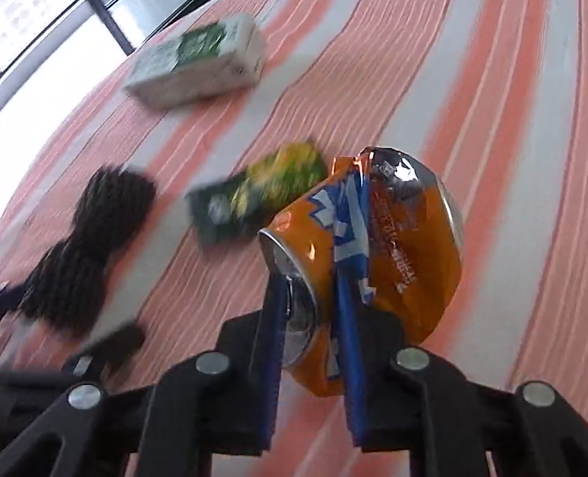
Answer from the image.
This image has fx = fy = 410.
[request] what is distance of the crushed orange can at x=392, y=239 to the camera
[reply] It's 12.5 centimeters away.
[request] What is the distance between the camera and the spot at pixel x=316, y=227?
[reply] Its depth is about 11.8 centimeters.
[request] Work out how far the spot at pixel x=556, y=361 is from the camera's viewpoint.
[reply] Maybe 14.1 centimeters.
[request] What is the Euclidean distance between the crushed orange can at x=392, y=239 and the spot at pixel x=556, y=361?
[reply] Estimated: 9.6 centimeters.
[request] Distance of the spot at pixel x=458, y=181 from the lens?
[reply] About 20.0 centimeters.
